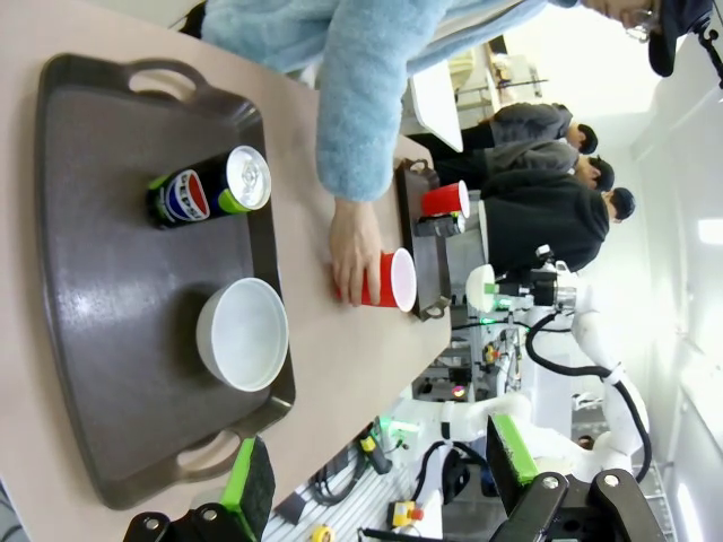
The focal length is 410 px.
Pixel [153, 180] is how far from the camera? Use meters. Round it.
0.37 m

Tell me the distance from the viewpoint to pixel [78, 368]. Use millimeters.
290 mm

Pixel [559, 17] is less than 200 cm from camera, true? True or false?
false

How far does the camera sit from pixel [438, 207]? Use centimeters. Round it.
100 cm

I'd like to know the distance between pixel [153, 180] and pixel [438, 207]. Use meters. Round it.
0.76 m

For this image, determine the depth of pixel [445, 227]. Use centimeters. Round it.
101 cm

